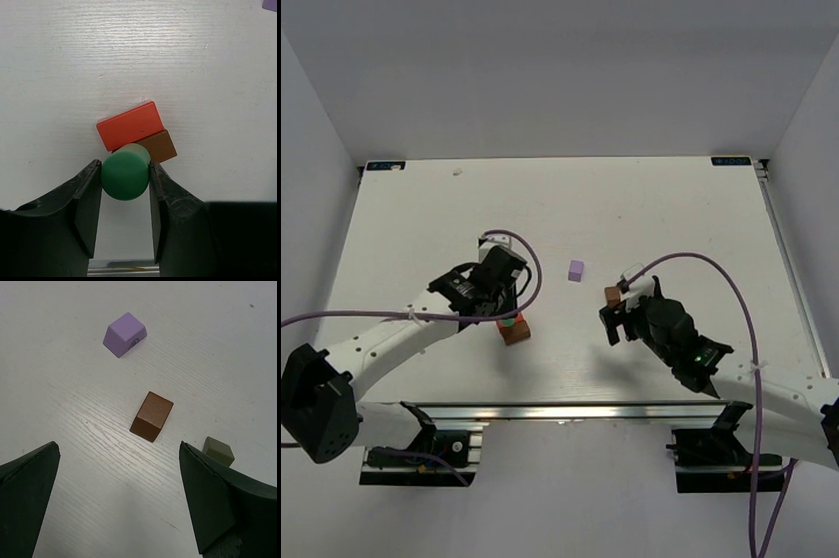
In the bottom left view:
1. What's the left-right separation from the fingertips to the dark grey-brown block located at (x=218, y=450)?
Right by 0.099 m
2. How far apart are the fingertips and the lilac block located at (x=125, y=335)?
0.164 m
